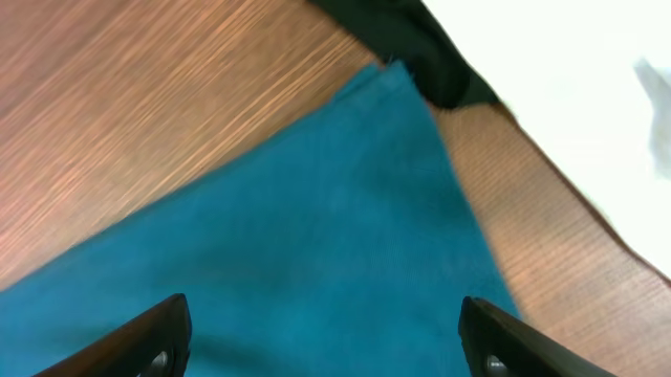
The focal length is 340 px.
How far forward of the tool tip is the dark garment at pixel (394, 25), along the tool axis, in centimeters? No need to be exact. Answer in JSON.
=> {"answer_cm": 10}
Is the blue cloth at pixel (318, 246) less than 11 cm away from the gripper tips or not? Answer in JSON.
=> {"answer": true}
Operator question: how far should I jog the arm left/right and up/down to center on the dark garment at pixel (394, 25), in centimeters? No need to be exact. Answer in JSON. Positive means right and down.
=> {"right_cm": 3, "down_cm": -7}
